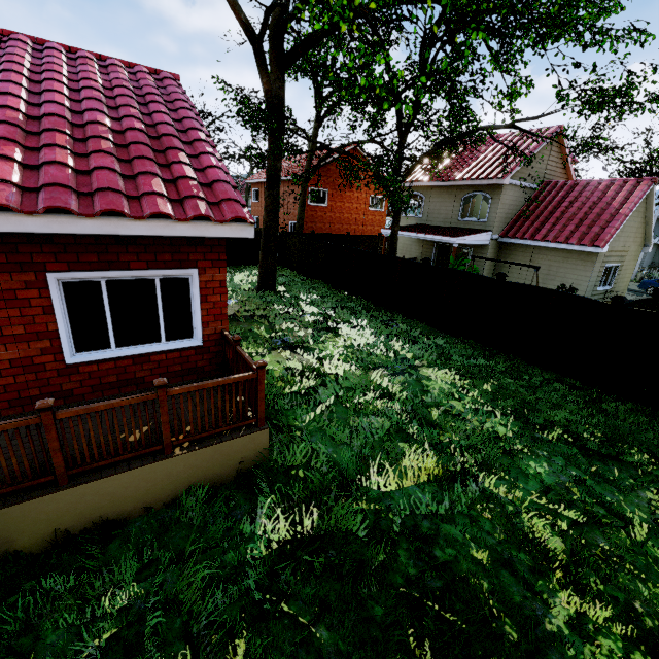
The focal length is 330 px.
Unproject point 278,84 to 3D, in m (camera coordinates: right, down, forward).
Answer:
(-2.13, -10.21, 13.76)

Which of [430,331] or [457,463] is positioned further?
[430,331]

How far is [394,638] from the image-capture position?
10.5 ft

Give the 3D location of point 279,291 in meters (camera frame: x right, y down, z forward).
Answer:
(-2.48, -1.86, 16.34)

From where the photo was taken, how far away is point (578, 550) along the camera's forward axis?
436cm

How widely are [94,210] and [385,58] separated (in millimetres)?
9206

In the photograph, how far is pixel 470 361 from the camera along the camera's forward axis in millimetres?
9461

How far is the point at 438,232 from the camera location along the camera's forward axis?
19484 millimetres

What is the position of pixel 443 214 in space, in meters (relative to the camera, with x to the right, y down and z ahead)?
(7.50, -7.57, 21.72)

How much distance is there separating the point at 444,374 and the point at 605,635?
19.5 feet

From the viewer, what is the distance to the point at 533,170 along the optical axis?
1934cm

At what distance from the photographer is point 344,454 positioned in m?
5.70

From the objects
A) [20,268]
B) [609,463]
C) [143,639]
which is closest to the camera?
[143,639]

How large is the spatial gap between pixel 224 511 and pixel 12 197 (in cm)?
465

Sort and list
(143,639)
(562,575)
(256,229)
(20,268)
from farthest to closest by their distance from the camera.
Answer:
(256,229) > (20,268) > (562,575) > (143,639)

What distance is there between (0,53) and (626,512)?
516 inches

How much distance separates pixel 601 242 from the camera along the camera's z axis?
608 inches

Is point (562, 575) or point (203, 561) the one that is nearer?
point (203, 561)

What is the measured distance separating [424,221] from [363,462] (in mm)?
21167

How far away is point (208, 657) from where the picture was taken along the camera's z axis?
115 inches

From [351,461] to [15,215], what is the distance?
5.50 meters

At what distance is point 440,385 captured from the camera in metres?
8.41

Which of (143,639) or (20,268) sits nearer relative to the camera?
(143,639)
